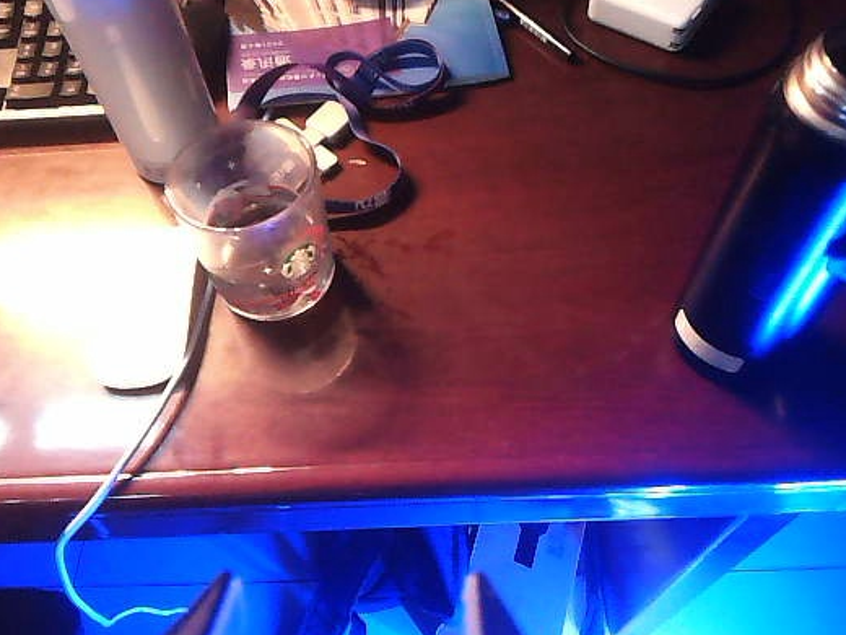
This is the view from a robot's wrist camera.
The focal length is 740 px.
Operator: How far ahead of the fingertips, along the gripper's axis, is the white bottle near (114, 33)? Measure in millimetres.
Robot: The along-axis distance from the fingertips to the white bottle near (114, 33) works out to 358 millimetres.
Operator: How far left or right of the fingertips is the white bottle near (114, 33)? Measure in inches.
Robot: The lateral shift required before the jaws line up with the white bottle near (114, 33) is 6.5 inches left.
